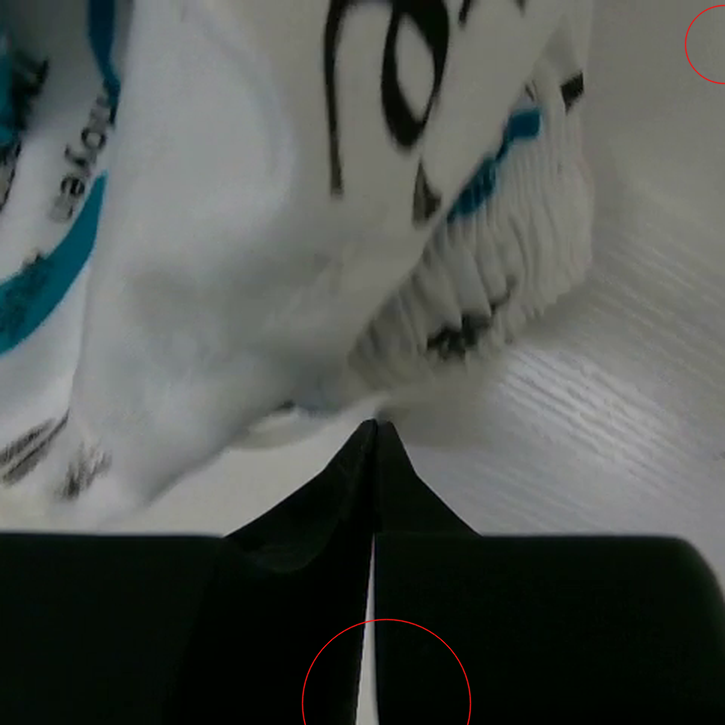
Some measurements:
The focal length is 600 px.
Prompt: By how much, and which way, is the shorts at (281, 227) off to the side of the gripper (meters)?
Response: 0.012 m left

